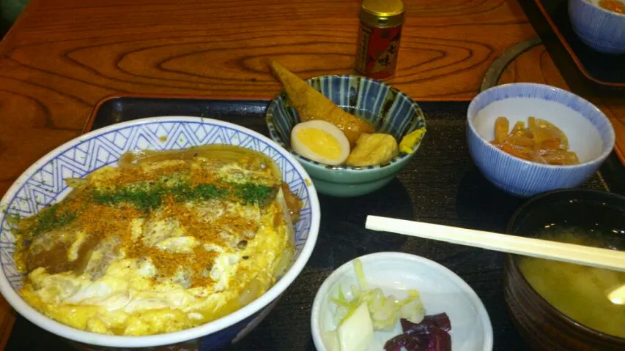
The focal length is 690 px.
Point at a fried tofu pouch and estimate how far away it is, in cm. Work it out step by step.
Location: (319, 105)
Edge pixels: (270, 66), (371, 132)
Size in the image = sqrt((371 - 270)^2 + (132 - 66)^2) = 121 px
Actual size ≈ 9.8 cm
Distance = focal length * actual size / size in the image = 690 * 9.8 / 121 = 55.9 cm
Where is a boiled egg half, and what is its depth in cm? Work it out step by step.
Location: (320, 142)
Edge pixels: (291, 131), (349, 153)
Size in the image = sqrt((349 - 291)^2 + (153 - 131)^2) = 62 px
Actual size ≈ 4.8 cm
Distance = focal length * actual size / size in the image = 690 * 4.8 / 62 = 53.4 cm
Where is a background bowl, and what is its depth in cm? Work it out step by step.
Location: (364, 107)
Edge pixels: (272, 138), (424, 122)
Size in the image = sqrt((424 - 272)^2 + (138 - 122)^2) = 153 px
Actual size ≈ 12.3 cm
Distance = focal length * actual size / size in the image = 690 * 12.3 / 153 = 55.5 cm
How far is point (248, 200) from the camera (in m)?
0.457
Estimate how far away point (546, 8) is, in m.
0.724
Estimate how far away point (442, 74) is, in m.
0.648
